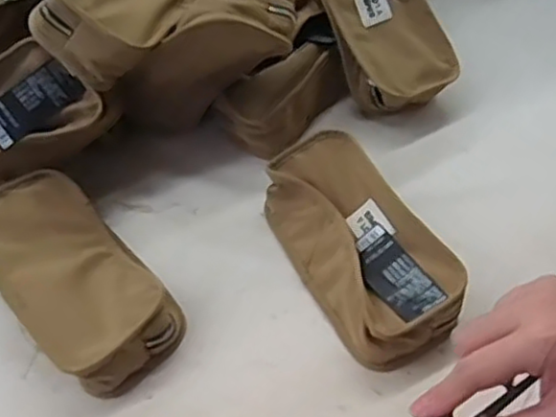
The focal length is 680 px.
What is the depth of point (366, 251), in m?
0.484
